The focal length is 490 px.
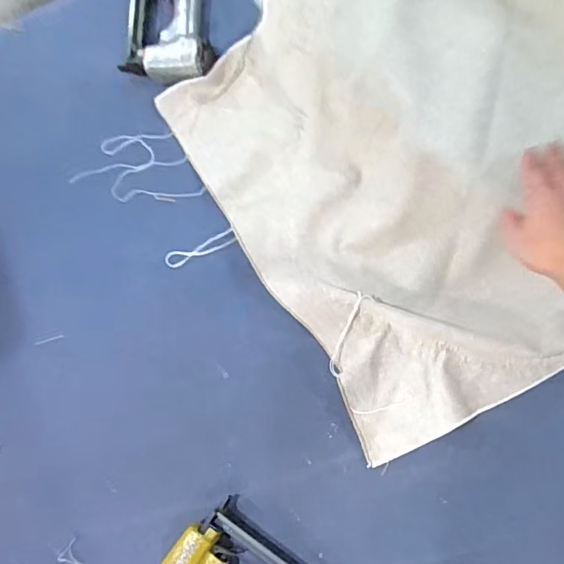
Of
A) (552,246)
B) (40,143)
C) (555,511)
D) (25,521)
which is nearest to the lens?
(552,246)

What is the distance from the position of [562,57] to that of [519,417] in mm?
431

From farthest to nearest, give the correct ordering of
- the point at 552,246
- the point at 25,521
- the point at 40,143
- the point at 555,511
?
1. the point at 40,143
2. the point at 25,521
3. the point at 555,511
4. the point at 552,246

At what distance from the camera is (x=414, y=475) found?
592 millimetres

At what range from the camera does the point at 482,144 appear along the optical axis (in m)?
0.56

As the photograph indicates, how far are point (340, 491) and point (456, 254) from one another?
0.34 m

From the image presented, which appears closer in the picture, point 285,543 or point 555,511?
point 555,511

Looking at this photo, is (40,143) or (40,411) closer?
(40,411)

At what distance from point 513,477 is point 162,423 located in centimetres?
48.2

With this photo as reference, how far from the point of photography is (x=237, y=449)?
67.0 cm

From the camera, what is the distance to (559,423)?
547 mm

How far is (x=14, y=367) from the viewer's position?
79.2 cm

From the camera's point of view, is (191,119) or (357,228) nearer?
(357,228)

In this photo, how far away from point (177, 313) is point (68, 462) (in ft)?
0.85

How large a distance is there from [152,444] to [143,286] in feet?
0.74

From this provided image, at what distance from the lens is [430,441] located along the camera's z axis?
0.59 metres

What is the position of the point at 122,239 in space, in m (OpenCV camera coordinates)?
(-0.218, -0.052, 0.787)

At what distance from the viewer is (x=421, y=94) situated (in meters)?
0.59

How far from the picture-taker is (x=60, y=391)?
762mm

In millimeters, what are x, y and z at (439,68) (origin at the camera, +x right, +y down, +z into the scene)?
(191, -245, 596)

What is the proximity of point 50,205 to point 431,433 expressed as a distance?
641mm

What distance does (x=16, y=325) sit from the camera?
0.81 meters

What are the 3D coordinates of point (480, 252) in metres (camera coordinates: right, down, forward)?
(0.249, -0.035, 0.591)
